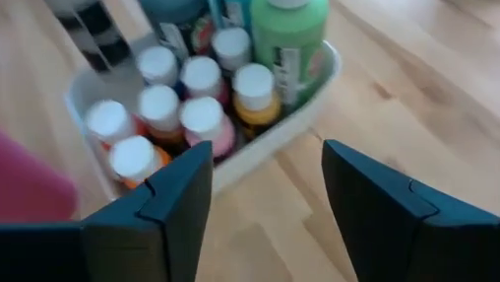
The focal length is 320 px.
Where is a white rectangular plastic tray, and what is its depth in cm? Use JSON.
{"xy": [90, 90], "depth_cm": 28.3}
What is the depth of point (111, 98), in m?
0.306
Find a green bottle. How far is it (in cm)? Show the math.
Pixel: (290, 0)
Edge pixels: (252, 29), (324, 29)
Span in the image = 324 − 252 = 72 px
Actual span ≈ 4.5 cm
Distance from the camera = focal length × actual span / span in the image = 320 × 4.5 / 72 = 20.0 cm
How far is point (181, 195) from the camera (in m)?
0.068
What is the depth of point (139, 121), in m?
0.231
